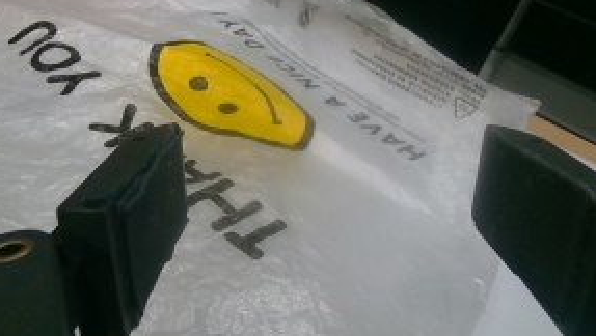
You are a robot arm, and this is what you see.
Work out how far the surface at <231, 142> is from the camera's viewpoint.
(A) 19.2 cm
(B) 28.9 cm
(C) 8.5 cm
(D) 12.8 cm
(B)
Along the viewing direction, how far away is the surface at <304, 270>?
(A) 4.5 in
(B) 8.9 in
(B)
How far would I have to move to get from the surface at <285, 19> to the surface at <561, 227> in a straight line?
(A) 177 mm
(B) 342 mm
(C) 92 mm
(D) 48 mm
(B)
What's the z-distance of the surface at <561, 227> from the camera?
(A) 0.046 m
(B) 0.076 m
(B)
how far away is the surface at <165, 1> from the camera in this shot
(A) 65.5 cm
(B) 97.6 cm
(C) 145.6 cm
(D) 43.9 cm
(D)
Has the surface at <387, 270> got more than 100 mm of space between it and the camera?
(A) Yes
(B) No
(A)
